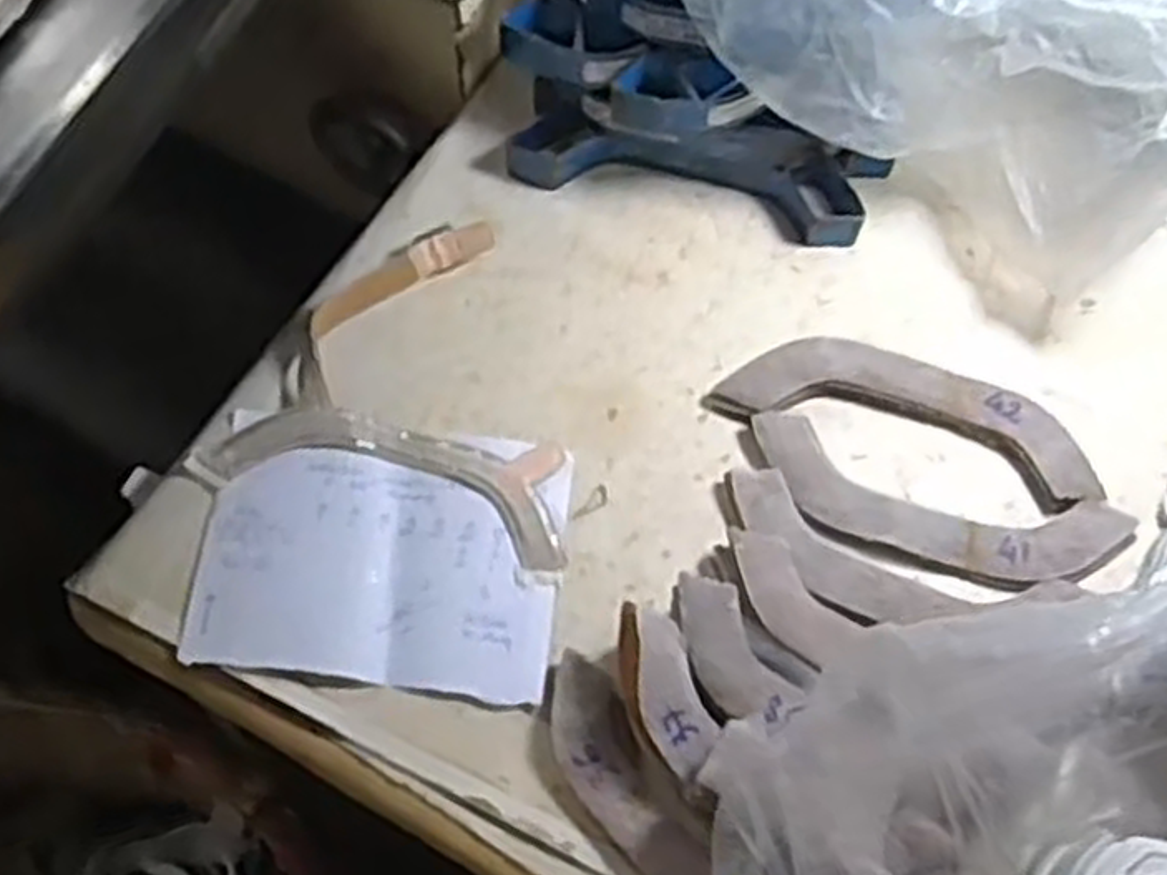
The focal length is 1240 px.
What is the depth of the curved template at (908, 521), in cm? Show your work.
Edges: (747, 438), (1123, 550)
True size ≈ 23.0 cm
Apparent size = √((1123 - 747)² + (550 - 438)²) = 392 px
Distance from the camera = focal length × true size / apparent size = 1240 × 23.0 / 392 = 72.8 cm
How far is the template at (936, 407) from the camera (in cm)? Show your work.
Edges: (720, 383), (1106, 496)
True size ≈ 24.2 cm
Apparent size = √((1106 - 720)² + (496 - 383)²) = 402 px
Distance from the camera = focal length × true size / apparent size = 1240 × 24.2 / 402 = 74.6 cm
